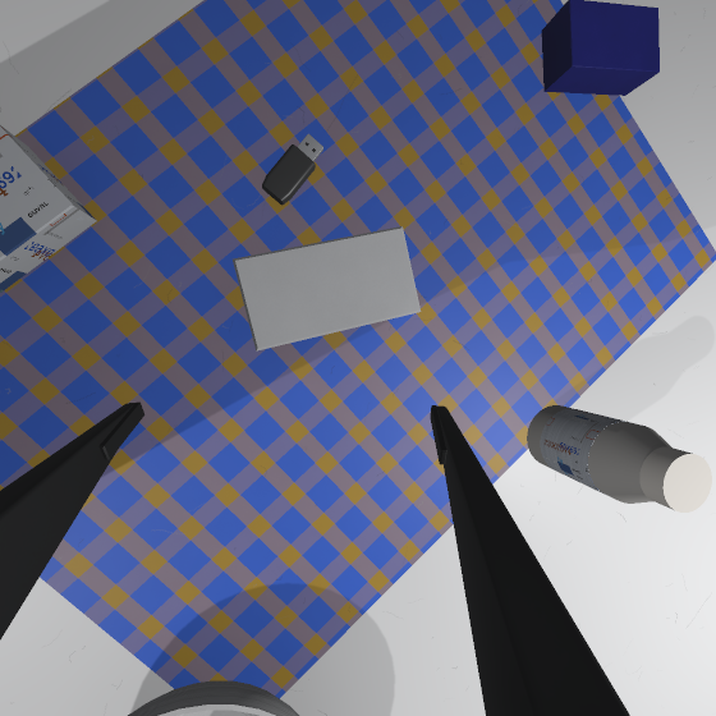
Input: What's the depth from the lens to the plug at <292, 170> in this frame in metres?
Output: 0.238 m
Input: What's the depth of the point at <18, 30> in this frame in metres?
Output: 0.215 m
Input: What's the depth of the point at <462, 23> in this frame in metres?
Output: 0.265 m
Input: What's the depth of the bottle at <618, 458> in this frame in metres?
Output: 0.219 m
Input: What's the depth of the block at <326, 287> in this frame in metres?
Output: 0.196 m
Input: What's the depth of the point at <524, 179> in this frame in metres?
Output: 0.280 m
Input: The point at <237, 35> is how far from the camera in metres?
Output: 0.237 m
